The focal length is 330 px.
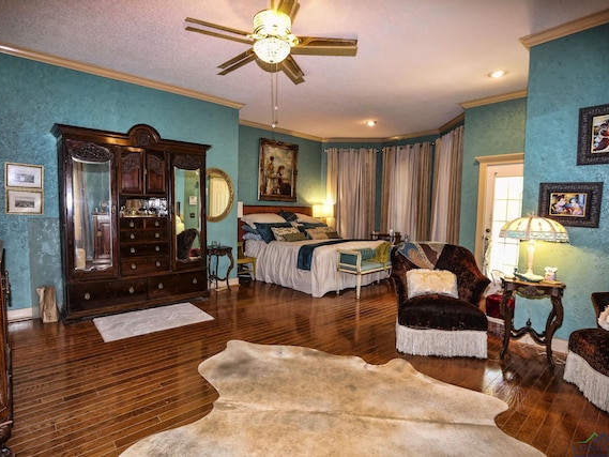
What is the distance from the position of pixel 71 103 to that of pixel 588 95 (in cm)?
547

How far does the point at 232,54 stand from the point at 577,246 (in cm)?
402

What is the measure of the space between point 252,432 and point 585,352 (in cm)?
243

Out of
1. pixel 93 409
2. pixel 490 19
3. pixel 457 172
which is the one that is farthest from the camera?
pixel 457 172

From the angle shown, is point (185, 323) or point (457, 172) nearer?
point (185, 323)

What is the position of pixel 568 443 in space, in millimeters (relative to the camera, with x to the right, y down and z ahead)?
(1537, 1254, 1980)

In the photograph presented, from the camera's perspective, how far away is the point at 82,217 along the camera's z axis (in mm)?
3715

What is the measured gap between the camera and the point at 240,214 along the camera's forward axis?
641cm

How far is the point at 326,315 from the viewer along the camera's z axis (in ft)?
13.8

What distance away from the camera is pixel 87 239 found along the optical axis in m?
3.75

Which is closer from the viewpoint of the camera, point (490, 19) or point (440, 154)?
point (490, 19)

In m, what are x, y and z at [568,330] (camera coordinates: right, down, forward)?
(2.51, 0.97, 3.24)

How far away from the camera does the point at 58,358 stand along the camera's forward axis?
282 cm

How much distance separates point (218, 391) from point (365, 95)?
4424 millimetres

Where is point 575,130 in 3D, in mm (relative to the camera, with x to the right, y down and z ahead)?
(2516, -918, 3165)

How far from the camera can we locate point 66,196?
357 centimetres

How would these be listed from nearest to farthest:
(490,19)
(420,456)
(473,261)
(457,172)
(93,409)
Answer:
(420,456)
(93,409)
(490,19)
(473,261)
(457,172)

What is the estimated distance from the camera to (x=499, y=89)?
4750mm

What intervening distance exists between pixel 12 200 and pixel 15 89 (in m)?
1.23

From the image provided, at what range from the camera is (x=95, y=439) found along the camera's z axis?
1.87 m

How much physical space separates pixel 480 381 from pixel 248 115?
5435 millimetres

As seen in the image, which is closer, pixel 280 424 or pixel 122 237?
pixel 280 424

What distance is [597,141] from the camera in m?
3.02
